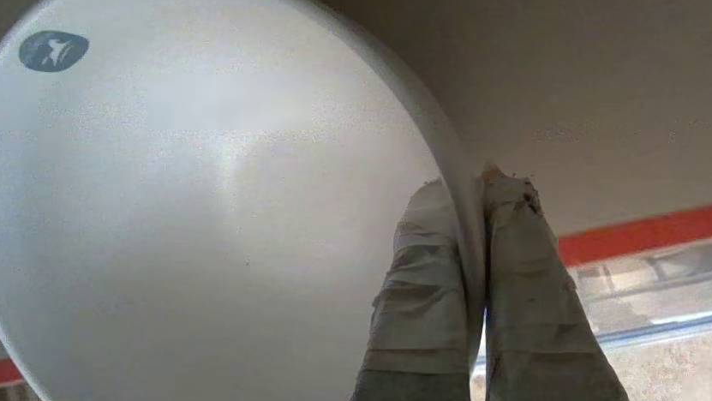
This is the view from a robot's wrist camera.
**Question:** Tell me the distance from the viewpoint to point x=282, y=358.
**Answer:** 6.1 inches

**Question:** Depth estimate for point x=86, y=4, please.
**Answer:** 4.4 inches

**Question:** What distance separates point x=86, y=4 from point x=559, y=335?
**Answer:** 4.1 inches

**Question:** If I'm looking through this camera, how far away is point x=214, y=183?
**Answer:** 6.4 inches

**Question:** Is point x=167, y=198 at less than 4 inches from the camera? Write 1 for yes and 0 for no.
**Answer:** 0

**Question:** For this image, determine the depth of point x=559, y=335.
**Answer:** 3.0 inches

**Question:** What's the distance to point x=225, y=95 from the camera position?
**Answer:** 5.8 inches

